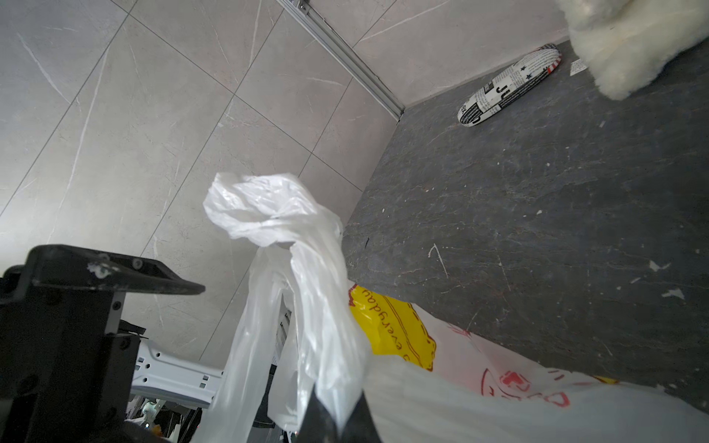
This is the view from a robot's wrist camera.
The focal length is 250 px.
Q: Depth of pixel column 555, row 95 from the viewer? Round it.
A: 37 cm.
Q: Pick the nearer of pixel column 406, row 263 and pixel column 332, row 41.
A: Pixel column 406, row 263.
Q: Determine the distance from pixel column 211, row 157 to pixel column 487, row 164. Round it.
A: 63 cm.
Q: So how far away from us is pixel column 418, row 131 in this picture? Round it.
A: 65 cm.
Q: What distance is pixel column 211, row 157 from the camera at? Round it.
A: 64 cm.
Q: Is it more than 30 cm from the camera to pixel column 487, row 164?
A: Yep.
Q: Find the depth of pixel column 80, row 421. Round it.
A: 16 cm.
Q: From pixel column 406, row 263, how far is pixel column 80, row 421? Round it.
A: 43 cm.
